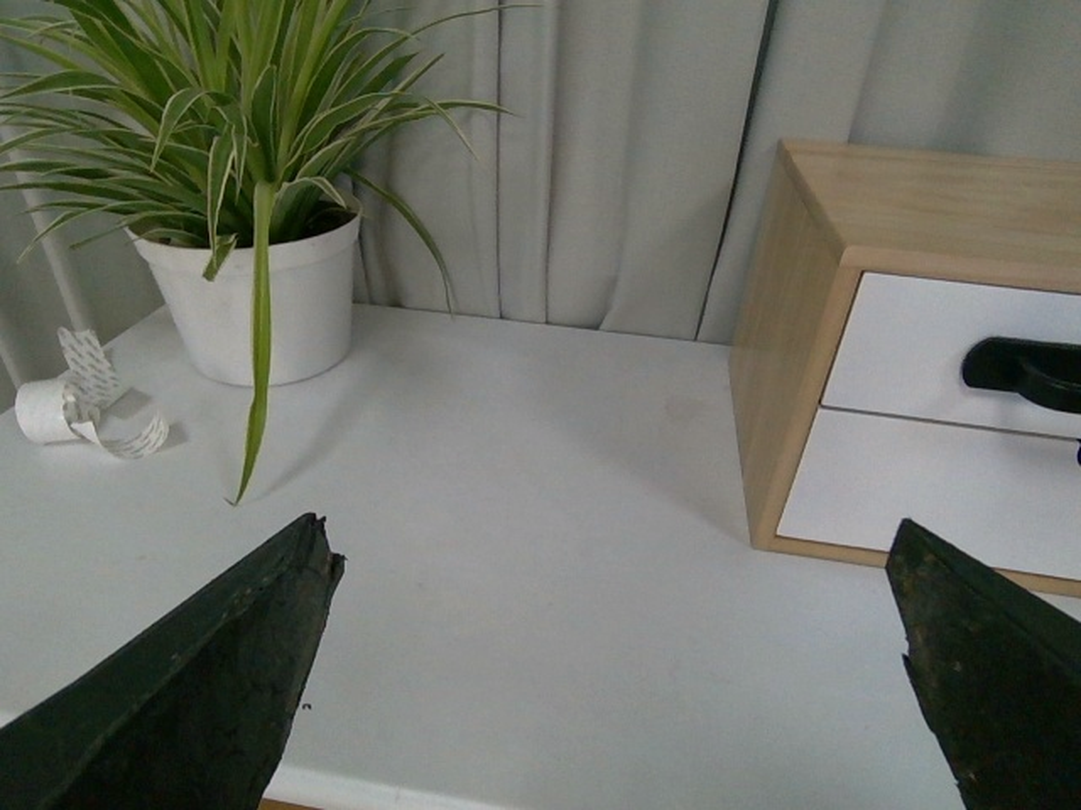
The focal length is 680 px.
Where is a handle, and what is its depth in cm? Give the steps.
Position in the image: (1037, 370)
Opposite edges: (1020, 395), (1026, 339)
Apparent size = √((1026 - 1020)² + (395 - 339)²) = 56 px
Real size ≈ 2.9 cm
Distance = focal length × real size / apparent size = 680 × 2.9 / 56 = 35.2 cm
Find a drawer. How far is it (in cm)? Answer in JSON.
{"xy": [914, 328], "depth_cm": 34.4}
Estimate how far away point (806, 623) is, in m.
0.396
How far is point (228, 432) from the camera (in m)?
0.529
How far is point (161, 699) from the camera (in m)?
0.063
